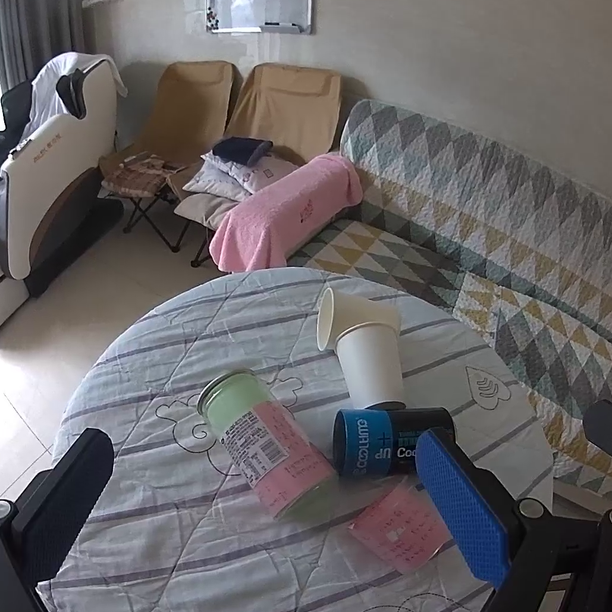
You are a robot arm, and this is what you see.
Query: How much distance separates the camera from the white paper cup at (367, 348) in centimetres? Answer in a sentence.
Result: It's 35.7 cm away.
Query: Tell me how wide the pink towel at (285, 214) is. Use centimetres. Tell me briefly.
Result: Something like 20.6 cm.
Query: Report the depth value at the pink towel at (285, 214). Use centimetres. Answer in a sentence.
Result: The depth is 98.2 cm.
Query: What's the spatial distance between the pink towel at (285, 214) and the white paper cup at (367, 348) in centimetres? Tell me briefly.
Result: 70.8 cm or so.
